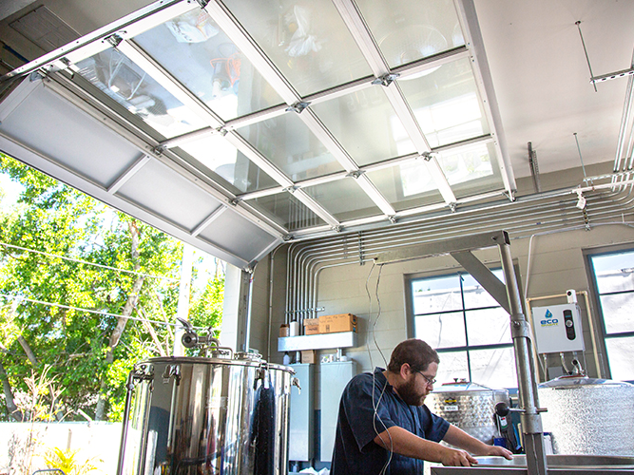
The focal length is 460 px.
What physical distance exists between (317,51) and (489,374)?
14.0 feet

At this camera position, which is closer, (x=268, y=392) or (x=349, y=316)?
(x=268, y=392)

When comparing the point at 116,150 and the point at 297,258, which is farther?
the point at 297,258

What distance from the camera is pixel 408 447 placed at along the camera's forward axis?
6.28 ft

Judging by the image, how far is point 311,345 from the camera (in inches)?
242

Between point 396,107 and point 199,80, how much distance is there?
152cm

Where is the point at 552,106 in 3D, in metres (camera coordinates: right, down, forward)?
(2.43, -1.35, 4.71)

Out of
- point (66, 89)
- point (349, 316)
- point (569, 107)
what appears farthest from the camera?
point (349, 316)

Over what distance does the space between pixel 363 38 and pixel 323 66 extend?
1.27 ft

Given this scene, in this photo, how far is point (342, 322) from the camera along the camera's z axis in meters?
5.98

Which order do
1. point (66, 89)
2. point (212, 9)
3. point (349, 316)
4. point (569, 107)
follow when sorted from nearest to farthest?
point (212, 9) < point (66, 89) < point (569, 107) < point (349, 316)

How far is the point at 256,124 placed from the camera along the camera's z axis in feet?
12.9

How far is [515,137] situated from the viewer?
5227 mm

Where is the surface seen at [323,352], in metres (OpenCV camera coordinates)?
(0.09, 1.58, 6.33)

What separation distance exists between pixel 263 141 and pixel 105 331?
1102 cm

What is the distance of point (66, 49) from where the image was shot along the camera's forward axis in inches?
116

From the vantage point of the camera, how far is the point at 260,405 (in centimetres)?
351

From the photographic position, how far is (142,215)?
445 cm

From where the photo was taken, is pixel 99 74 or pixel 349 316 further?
pixel 349 316

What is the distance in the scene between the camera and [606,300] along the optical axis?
5.21 metres

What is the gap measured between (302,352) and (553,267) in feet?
11.0

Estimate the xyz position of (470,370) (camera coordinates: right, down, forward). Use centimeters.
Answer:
(188, 162, 562)

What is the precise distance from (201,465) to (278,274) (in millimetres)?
3949
